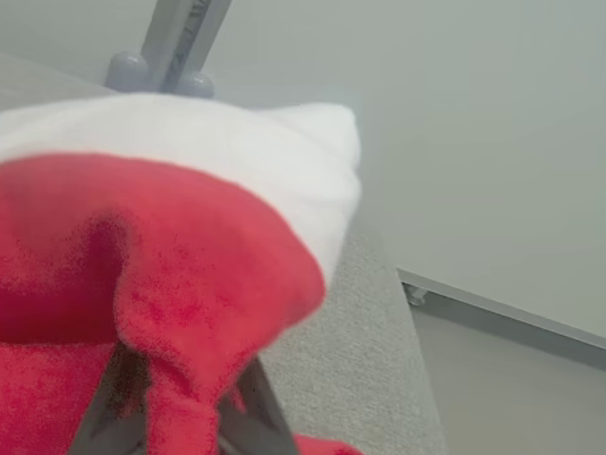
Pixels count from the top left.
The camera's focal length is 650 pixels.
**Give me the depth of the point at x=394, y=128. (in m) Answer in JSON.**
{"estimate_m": 0.702}

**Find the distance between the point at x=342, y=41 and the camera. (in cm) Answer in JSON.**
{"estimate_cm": 63.8}

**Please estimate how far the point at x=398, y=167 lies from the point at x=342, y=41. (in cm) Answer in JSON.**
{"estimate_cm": 15.8}

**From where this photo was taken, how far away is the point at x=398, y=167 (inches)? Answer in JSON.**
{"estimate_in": 28.8}

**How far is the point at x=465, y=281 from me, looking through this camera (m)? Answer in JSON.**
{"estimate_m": 0.844}

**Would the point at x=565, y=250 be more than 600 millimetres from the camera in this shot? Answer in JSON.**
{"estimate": true}

